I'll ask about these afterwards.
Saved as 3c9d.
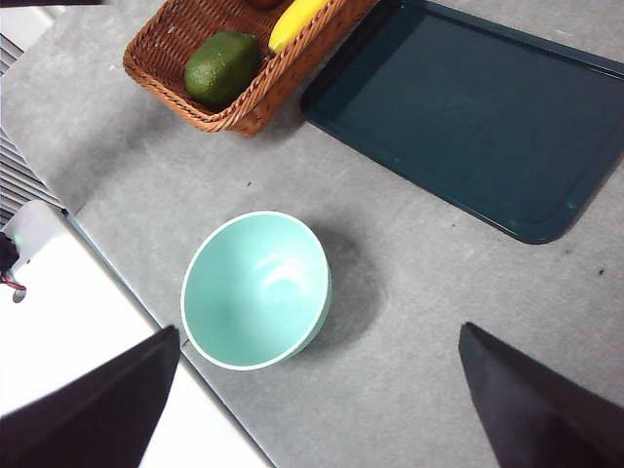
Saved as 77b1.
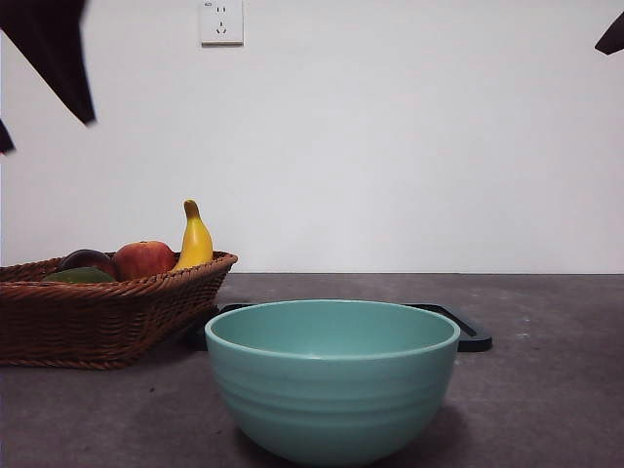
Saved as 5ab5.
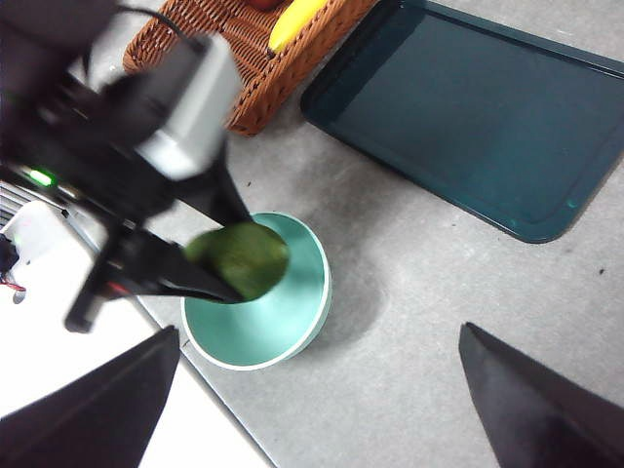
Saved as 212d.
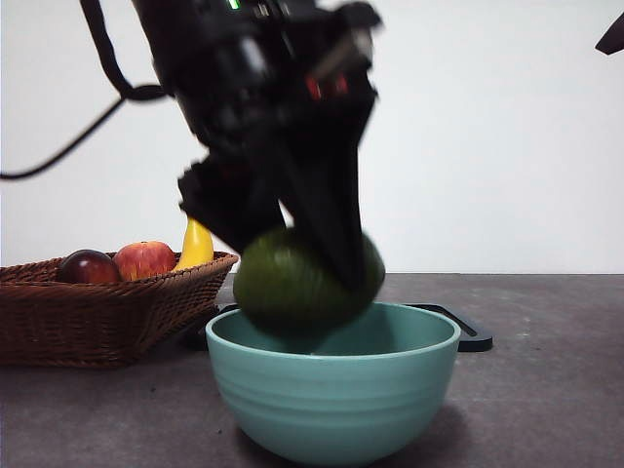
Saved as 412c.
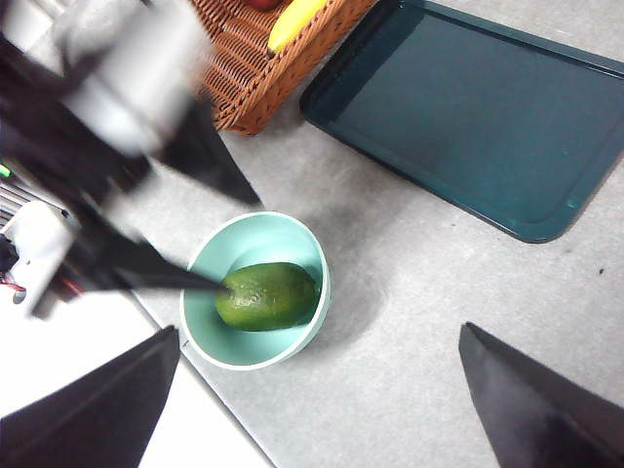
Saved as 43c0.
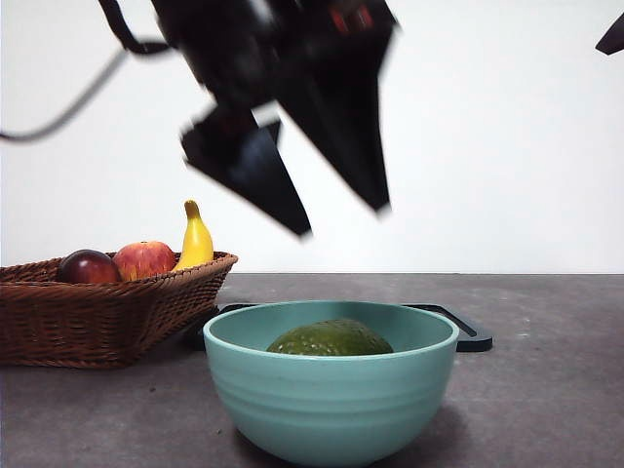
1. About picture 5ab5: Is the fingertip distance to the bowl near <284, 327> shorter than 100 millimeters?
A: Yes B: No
B
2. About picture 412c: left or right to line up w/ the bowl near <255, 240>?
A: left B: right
A
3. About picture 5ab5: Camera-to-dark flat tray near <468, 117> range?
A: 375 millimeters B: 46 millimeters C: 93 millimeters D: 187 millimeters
A
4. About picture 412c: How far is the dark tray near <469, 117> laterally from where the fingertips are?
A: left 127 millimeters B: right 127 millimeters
B
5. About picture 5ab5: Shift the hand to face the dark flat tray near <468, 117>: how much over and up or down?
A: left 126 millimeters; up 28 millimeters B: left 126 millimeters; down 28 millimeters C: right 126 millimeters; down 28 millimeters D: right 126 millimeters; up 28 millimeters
D
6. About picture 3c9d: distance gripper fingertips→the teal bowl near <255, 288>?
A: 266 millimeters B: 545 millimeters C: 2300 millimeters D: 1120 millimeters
A
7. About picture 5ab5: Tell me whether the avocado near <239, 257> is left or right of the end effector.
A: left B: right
A
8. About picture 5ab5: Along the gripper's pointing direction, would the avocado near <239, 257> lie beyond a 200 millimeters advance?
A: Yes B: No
B
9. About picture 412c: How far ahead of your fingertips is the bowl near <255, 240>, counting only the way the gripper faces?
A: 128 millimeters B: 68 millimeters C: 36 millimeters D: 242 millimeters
D
